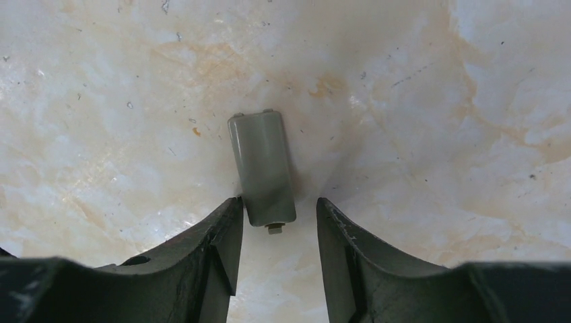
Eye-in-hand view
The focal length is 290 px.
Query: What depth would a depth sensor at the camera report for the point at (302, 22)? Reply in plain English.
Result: It's 11.4 centimetres away.
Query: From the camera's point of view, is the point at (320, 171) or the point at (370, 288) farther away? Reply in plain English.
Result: Probably the point at (320, 171).
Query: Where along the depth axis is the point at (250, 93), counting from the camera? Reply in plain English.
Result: It's roughly 12.7 centimetres from the lens.
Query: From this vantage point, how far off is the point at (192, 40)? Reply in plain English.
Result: 11.8 centimetres or so.
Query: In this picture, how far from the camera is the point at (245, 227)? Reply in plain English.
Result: The camera is 16.0 centimetres from the point at (245, 227).
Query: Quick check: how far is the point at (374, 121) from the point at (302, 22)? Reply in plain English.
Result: ~5.2 centimetres
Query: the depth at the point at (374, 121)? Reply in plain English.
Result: Somewhere near 13.1 centimetres.
